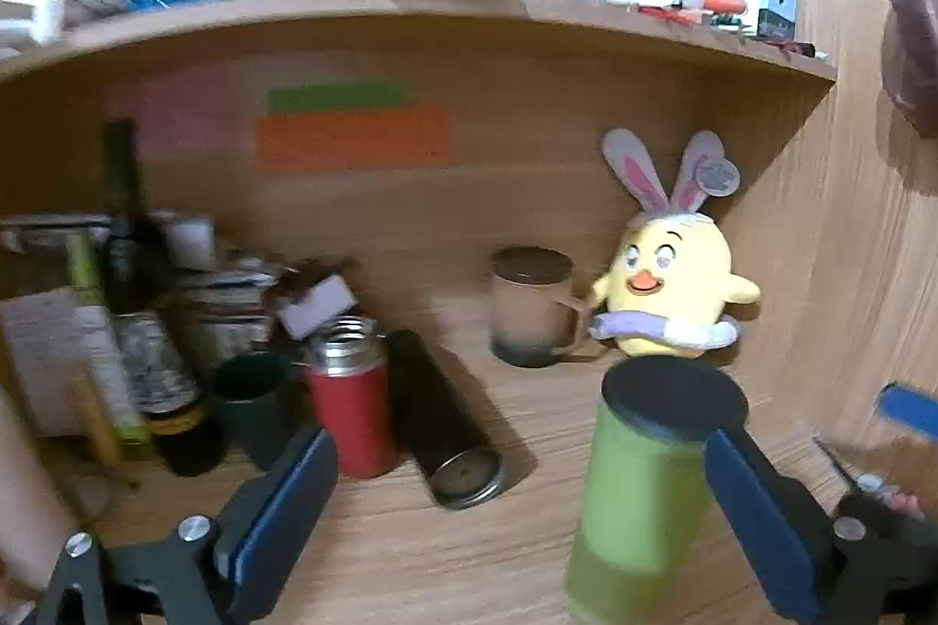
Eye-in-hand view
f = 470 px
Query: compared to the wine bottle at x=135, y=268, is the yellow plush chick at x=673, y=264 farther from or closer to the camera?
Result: farther
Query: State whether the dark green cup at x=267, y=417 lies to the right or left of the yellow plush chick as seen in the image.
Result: left
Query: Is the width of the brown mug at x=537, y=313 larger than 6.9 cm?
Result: yes
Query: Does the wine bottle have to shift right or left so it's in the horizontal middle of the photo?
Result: right
